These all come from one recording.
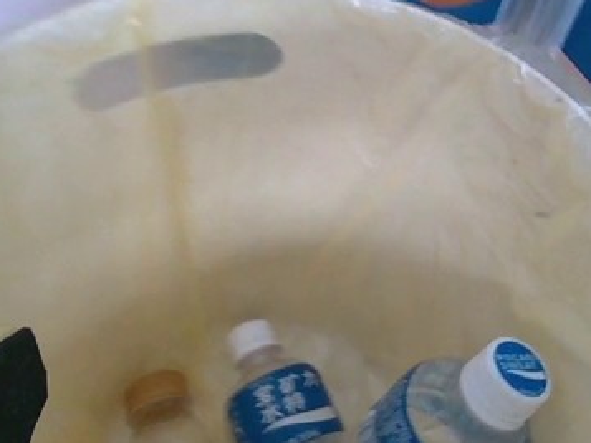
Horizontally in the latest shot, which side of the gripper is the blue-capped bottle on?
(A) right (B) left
(A)
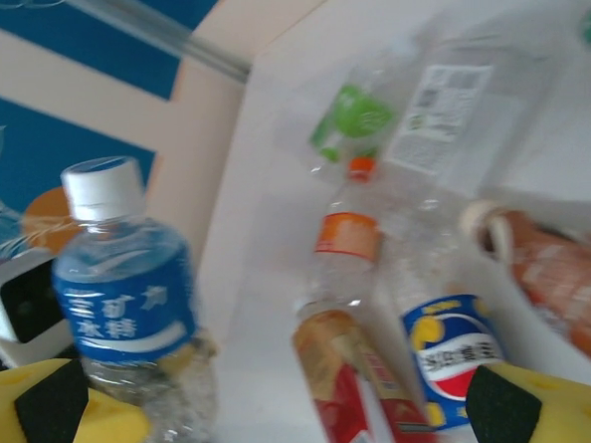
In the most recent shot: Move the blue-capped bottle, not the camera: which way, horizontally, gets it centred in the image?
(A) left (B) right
(B)
